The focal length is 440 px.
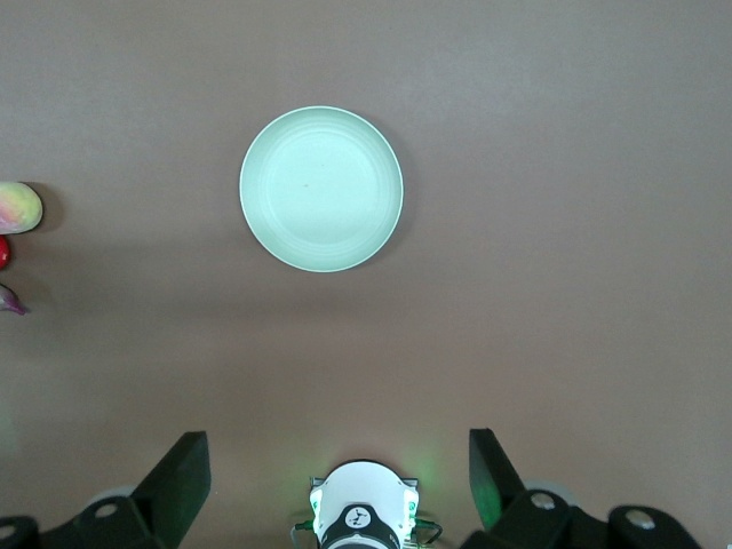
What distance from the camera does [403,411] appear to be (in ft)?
2.358

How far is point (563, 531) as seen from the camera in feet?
0.310

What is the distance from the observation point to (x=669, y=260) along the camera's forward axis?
63.3 cm

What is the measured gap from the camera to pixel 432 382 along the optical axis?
703 millimetres

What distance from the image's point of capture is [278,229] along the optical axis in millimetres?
633

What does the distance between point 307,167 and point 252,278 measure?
7.33 inches

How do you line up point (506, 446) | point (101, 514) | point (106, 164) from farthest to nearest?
point (506, 446)
point (106, 164)
point (101, 514)

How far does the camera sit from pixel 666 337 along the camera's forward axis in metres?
0.665

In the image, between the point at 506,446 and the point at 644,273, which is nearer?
the point at 644,273

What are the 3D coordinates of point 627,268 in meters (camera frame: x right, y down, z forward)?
(0.376, -0.012, 0.639)

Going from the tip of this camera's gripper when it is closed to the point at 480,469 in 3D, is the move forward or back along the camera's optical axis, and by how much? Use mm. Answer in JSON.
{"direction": "back", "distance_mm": 30}

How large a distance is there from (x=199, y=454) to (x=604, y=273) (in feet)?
2.112

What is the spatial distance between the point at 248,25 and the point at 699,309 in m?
0.753

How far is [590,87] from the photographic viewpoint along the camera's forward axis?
0.576 meters

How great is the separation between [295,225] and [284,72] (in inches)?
8.08

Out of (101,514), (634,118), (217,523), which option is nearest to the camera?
(101,514)

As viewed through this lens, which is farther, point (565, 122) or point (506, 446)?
point (506, 446)

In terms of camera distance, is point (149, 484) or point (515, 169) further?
point (515, 169)

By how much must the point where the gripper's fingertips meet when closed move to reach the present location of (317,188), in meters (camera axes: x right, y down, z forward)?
(-0.061, -0.183, 0.458)

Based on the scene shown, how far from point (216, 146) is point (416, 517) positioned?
27.37 inches

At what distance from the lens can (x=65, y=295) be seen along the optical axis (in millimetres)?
687

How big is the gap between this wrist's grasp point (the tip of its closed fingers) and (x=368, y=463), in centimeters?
63.7

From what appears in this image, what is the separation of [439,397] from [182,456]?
620mm

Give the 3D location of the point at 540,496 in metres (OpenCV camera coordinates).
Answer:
(0.041, 0.052, 0.104)

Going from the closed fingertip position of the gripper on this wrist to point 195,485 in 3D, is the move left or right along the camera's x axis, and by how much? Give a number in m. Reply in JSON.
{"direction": "left", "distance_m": 0.043}

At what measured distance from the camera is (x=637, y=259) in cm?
63.4

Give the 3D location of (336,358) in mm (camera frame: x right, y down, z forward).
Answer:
(-50, 129, 698)
